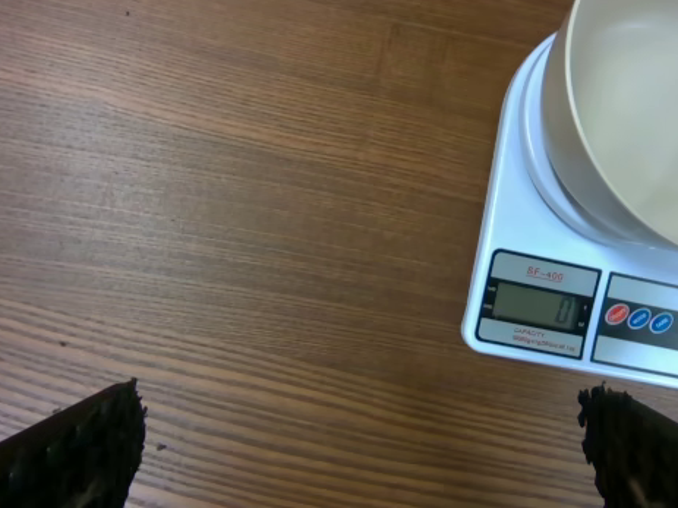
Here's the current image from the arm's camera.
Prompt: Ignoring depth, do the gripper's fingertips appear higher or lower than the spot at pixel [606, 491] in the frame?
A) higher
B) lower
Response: A

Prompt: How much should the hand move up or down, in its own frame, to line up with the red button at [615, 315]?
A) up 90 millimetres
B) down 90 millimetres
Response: B

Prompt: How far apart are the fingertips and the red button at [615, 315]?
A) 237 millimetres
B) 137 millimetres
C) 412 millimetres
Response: A

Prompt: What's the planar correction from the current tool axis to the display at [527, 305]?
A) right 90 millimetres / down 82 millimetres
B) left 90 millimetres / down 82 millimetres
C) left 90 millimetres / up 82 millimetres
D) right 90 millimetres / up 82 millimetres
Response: A

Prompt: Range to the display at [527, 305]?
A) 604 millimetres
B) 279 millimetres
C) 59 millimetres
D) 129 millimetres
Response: B

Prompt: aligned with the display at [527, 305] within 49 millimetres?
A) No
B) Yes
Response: A

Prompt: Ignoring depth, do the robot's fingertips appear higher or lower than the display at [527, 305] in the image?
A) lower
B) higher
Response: A

